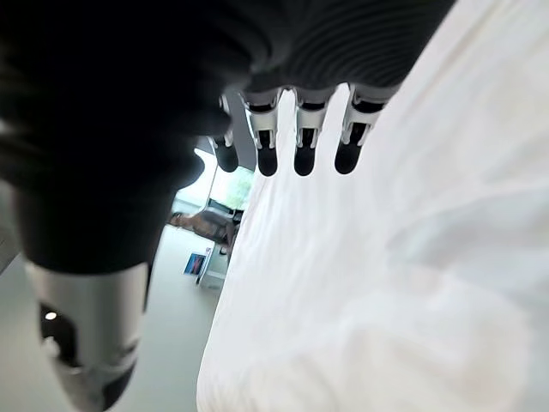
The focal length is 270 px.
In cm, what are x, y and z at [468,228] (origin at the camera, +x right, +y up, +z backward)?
(10.6, -0.5, -13.9)

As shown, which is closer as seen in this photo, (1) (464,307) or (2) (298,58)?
(2) (298,58)

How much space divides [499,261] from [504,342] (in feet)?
0.110

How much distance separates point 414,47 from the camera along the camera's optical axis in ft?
0.251

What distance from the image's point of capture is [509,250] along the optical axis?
0.386 feet

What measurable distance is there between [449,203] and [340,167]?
6.5cm

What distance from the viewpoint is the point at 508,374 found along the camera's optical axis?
10.5 cm

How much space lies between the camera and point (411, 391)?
0.144 metres

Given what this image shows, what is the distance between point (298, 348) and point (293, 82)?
0.268 meters

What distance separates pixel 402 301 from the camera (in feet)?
0.546

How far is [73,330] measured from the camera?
0.070 m

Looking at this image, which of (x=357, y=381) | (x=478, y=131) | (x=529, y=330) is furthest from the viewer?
(x=357, y=381)

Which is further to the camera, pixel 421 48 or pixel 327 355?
pixel 327 355

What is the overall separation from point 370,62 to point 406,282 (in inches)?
5.36

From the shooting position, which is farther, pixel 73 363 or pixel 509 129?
pixel 509 129

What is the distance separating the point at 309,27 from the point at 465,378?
0.151 meters

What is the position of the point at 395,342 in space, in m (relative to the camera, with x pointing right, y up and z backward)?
(0.079, -0.073, -0.163)

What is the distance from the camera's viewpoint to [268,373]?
0.341 meters

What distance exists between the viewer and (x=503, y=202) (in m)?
0.126

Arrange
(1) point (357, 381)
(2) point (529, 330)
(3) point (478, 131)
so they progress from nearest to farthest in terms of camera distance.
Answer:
(2) point (529, 330) → (3) point (478, 131) → (1) point (357, 381)

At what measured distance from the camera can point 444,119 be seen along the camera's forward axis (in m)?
0.179

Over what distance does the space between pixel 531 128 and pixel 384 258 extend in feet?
0.347

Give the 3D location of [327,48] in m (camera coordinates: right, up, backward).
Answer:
(0.018, 0.046, -0.074)
